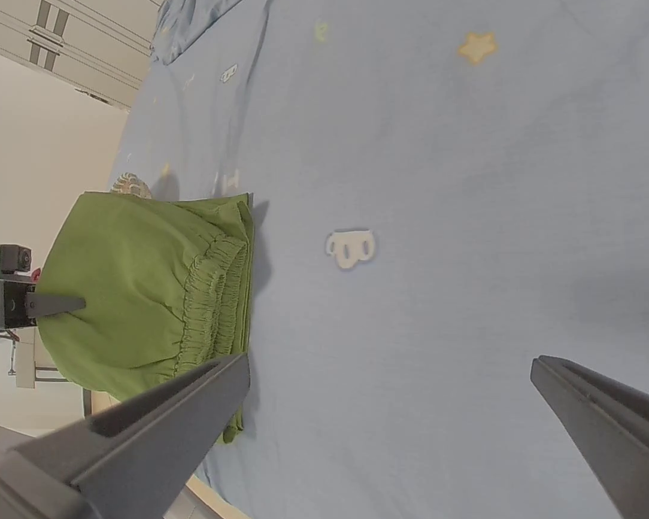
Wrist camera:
distance camera to the spot at pixel column 217, row 329: 29.6 cm
the spot at pixel column 421, row 160 depth (from camera): 21.8 cm
camera proximity the spot at pixel column 273, row 257 vs the spot at pixel column 384, row 433: The spot at pixel column 384, row 433
the spot at pixel column 540, row 89 depth: 15.9 cm
the spot at pixel column 231, row 146/the spot at pixel column 419, row 285 closer to camera: The spot at pixel column 419, row 285
